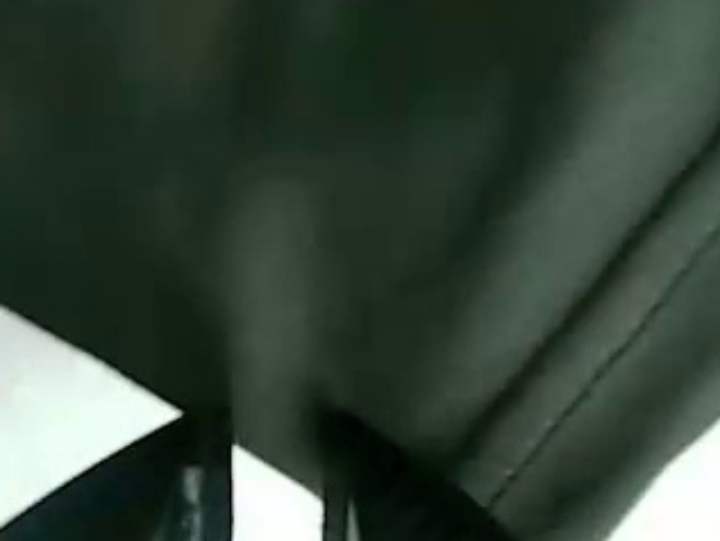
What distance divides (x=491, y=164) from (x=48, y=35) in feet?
0.19

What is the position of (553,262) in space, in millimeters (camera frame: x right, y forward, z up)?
(26, 139, 1)

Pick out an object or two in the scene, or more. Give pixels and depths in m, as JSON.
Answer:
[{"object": "stitched hem", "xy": [718, 278], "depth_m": 0.142}, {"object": "dark shirt", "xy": [287, 48], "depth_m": 0.129}]

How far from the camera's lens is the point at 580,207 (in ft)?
0.45

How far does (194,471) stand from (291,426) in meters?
0.03

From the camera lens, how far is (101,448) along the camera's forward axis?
15.4cm

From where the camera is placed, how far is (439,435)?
147mm

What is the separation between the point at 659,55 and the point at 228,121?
0.06 metres

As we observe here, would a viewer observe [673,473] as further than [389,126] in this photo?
Yes

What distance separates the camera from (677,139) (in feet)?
0.45

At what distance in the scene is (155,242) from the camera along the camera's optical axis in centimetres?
13.8

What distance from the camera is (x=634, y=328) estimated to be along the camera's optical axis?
0.471ft

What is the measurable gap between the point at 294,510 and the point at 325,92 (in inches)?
2.61

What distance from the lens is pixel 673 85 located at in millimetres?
133

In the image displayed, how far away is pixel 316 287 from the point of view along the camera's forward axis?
0.14m

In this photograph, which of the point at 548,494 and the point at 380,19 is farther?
the point at 548,494

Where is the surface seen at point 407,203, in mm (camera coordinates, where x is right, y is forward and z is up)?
(6, 136, 9)
